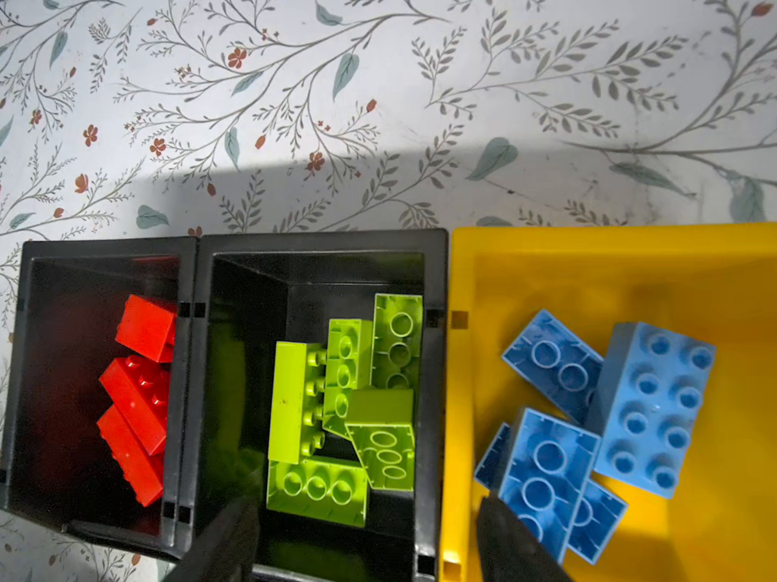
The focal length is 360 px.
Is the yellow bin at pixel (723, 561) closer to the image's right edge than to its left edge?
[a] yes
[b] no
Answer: [a] yes
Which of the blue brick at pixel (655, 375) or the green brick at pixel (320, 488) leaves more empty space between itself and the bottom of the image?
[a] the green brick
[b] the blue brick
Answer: [b] the blue brick
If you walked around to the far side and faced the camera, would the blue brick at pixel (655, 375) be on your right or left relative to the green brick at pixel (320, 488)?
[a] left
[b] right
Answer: [a] left
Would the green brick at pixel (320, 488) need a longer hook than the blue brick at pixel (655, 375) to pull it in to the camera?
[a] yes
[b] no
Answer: [a] yes
